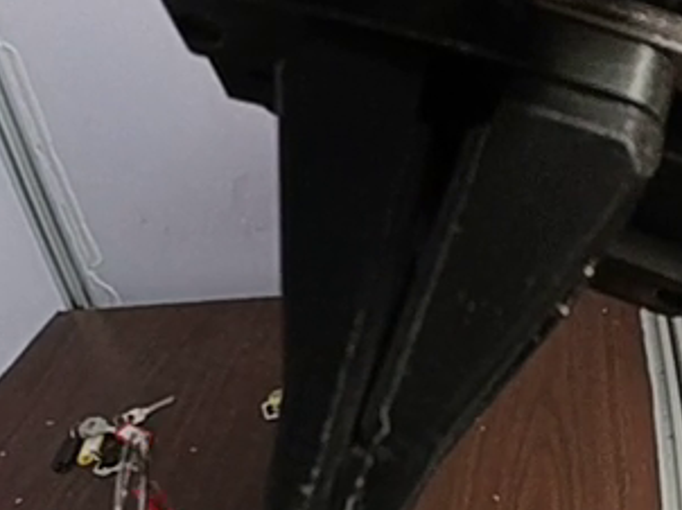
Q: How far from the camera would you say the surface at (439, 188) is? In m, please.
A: Approximately 0.096 m
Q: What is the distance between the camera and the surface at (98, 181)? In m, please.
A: Approximately 0.908 m
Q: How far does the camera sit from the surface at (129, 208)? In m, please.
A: Approximately 0.916 m
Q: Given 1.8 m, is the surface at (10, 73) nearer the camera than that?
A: Yes
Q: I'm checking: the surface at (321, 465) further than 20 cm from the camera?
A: No
